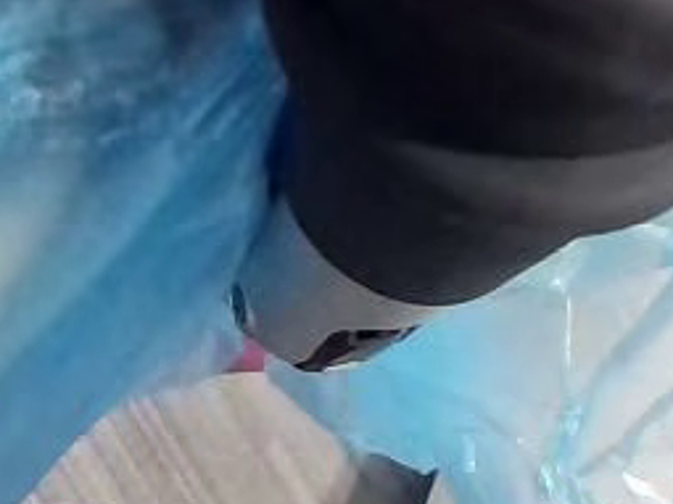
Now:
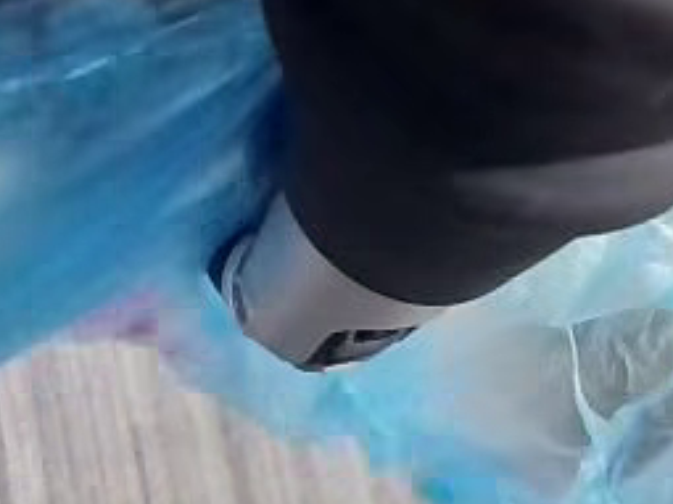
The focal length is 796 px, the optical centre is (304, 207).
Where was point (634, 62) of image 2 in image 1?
on the gripper
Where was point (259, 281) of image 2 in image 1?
moved
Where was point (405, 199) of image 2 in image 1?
on the gripper
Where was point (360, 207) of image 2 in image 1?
on the gripper
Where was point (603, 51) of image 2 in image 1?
on the gripper
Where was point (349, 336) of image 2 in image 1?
on the gripper
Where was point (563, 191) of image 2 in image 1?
on the gripper
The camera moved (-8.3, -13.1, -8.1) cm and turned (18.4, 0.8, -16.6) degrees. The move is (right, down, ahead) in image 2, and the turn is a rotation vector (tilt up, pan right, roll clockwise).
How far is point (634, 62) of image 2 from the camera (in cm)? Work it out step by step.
Same point in image 1: it moves with the camera, so can't triangulate
Depth: about 6.1 cm
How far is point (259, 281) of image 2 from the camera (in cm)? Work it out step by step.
Same point in image 1: it moved, so can't triangulate
Depth: about 11.2 cm
